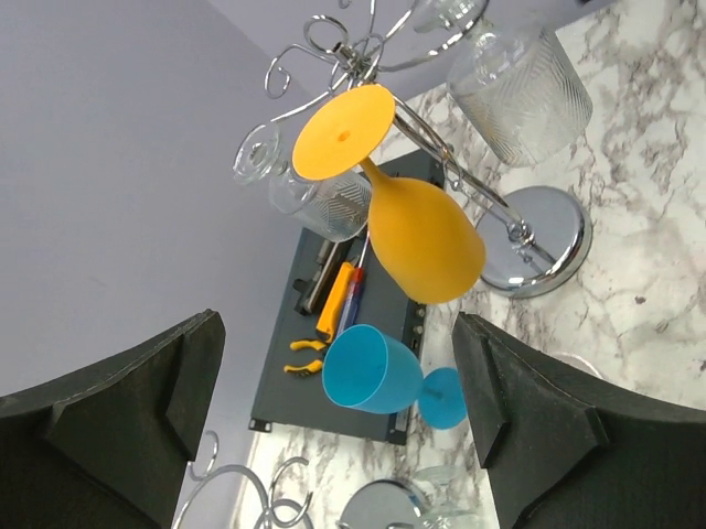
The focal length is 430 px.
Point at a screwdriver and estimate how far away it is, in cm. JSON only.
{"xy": [349, 313], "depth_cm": 62.3}
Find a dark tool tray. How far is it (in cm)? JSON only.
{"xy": [288, 399], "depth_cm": 65.7}
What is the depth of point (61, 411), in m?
0.07
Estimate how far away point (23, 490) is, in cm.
6.3
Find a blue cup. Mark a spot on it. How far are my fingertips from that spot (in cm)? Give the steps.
Where the fingertips would meet: pixel (336, 324), depth ≈ 14.9 cm
Blue cup: pixel (371, 369), depth ≈ 48.2 cm
Ahead = object depth − fingertip depth = 48.2 − 14.9 = 33.3 cm
Right of the fingertips ≈ 2.3 cm
Down from the fingertips ≈ 9.2 cm
Distance = √(ahead² + right² + down²) = √(33.3² + 2.3² + 9.2²) = 34.6 cm
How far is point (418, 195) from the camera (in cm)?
31.5
